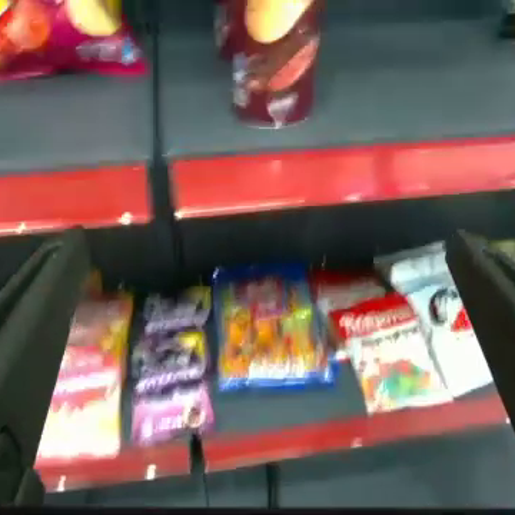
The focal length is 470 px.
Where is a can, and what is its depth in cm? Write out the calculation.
Position in the image: (275, 52)
Edge pixels: (232, 64), (314, 64)
Size in the image = 314 - 232 = 82 px
Actual size ≈ 6.1 cm
Depth = focal length * actual size / size in the image = 470 * 6.1 / 82 = 35.0 cm
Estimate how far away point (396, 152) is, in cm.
34.4
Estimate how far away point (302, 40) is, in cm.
32.2
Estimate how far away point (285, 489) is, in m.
0.956
